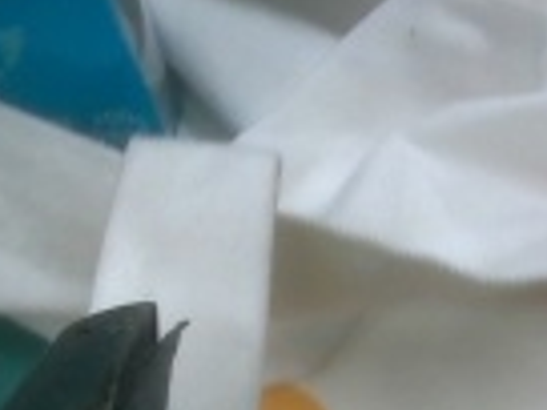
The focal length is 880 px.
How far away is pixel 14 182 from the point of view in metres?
0.185

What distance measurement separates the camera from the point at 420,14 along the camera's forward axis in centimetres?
20.7

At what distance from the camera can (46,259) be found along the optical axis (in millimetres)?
185

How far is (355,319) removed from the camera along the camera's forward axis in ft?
0.610

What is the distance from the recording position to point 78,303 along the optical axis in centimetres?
18.2

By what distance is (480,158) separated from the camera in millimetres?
187

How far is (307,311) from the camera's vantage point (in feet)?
0.613

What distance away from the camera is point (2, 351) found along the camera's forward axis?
0.641 ft

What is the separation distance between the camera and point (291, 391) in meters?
0.183
